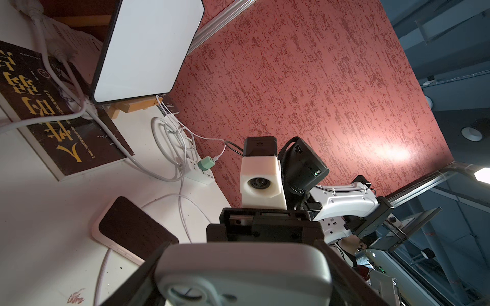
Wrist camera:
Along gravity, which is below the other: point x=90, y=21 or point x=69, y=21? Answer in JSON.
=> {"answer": "point x=69, y=21"}
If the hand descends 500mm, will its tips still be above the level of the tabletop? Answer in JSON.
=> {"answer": false}
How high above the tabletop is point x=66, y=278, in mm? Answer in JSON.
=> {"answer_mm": 0}
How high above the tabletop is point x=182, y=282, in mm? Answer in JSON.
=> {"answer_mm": 208}
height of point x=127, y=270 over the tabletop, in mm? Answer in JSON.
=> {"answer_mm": 0}
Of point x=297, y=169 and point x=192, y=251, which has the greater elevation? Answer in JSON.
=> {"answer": "point x=297, y=169"}
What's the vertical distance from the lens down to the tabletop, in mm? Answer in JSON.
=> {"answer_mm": 261}
